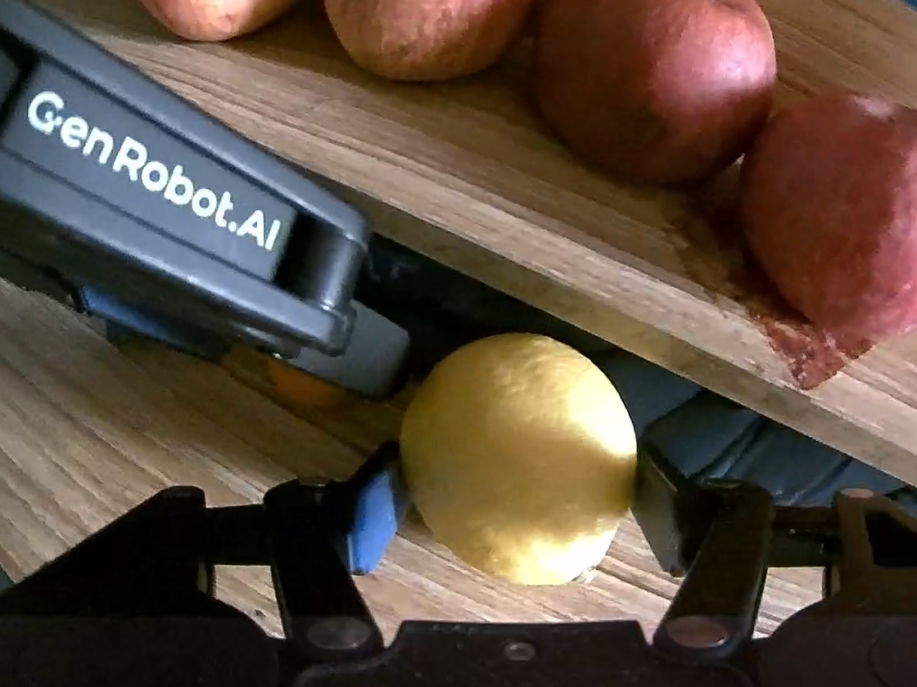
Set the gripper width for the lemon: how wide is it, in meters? The estimated width of the lemon is 0.050 m.
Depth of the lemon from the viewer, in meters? Seen from the camera, the lemon lies at a depth of 0.116 m.
